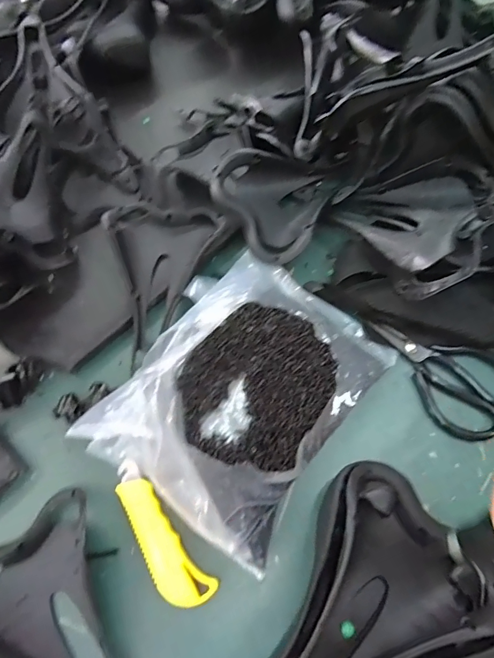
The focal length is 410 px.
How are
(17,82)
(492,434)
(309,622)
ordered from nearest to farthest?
(309,622) < (492,434) < (17,82)

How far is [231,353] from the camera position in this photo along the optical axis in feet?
1.48

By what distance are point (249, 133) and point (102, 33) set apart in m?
0.31

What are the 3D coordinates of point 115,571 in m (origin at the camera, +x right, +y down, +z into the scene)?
(-0.126, 0.232, 0.394)

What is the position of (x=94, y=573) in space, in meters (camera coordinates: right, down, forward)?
(-0.143, 0.228, 0.385)

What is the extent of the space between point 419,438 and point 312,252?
263mm

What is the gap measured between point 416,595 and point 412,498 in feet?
0.25

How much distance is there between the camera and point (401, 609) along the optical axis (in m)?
0.34

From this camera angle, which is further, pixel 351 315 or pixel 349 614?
pixel 351 315

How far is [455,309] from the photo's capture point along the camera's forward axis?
1.489ft

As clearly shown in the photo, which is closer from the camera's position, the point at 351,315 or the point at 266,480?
the point at 266,480

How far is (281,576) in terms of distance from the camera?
1.377ft

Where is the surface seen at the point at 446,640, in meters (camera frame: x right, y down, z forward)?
(0.147, 0.231, 0.305)

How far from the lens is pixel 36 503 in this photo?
0.43 metres

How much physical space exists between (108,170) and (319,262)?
1.091 ft

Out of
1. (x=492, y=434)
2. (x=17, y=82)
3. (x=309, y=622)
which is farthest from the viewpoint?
(x=17, y=82)

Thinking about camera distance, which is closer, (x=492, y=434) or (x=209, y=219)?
(x=492, y=434)

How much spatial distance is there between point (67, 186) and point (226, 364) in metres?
0.35

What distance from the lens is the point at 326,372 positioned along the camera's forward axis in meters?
0.45

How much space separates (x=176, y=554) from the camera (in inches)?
15.18

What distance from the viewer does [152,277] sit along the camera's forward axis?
20.20 inches

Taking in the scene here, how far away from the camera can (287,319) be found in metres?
0.47

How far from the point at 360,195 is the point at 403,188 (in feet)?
0.18
